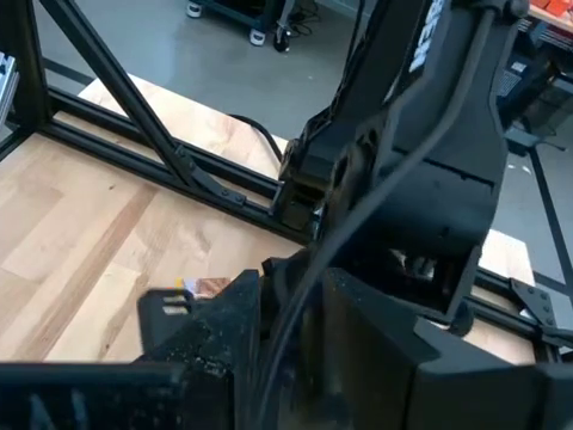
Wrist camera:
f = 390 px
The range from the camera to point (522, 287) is 56.3 cm.
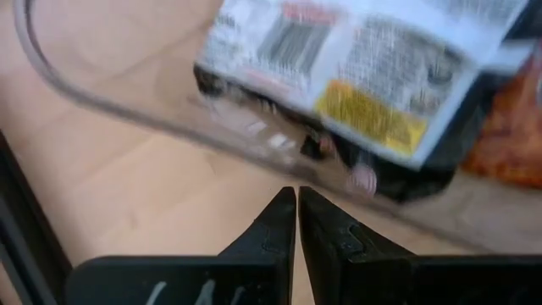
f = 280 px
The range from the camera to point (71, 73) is 18.3 cm.
